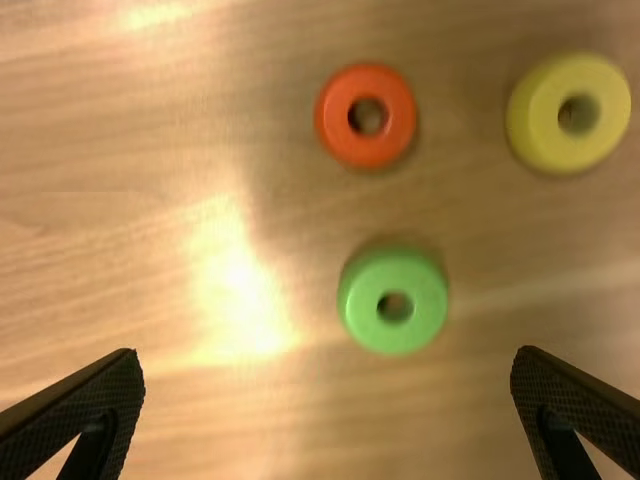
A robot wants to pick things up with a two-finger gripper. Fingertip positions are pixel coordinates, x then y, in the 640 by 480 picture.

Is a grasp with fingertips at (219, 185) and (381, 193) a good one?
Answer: No

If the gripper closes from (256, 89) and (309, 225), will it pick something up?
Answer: No

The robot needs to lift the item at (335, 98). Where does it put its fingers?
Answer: [[328, 49], [392, 184]]

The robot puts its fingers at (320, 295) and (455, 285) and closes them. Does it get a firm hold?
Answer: Yes

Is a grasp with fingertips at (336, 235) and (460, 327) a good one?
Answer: Yes

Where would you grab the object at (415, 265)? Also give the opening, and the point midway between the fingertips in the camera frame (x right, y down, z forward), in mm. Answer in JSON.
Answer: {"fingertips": [[321, 323], [458, 264]], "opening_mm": 73, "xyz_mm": [32, 27, 192]}

